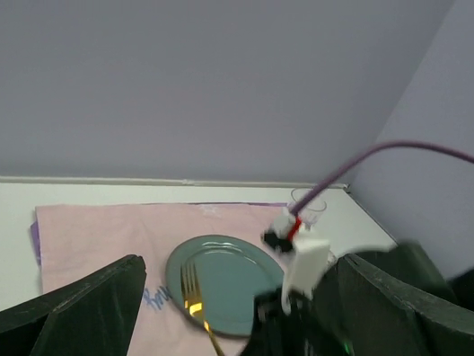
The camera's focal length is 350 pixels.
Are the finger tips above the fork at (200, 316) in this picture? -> yes
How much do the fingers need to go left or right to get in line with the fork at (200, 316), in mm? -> 75 mm to the left
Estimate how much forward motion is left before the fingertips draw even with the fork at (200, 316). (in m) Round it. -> 0.14 m
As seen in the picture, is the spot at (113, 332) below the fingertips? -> yes
